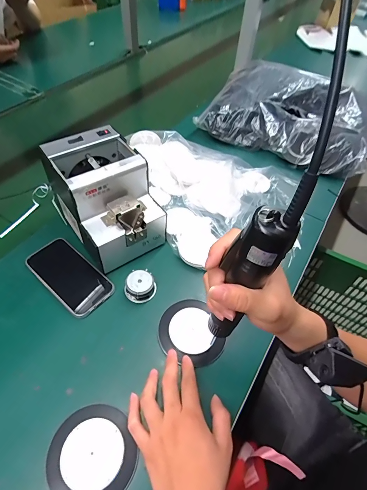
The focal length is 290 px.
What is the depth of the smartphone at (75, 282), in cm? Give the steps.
Opposite edges: (41, 248), (99, 306)
True size across the line of sight ≈ 13.1 cm
Size in the image = √((99 - 41)² + (306 - 248)²) = 82 px
Distance from the camera = focal length × true size / size in the image = 290 × 13.1 / 82 = 46.3 cm
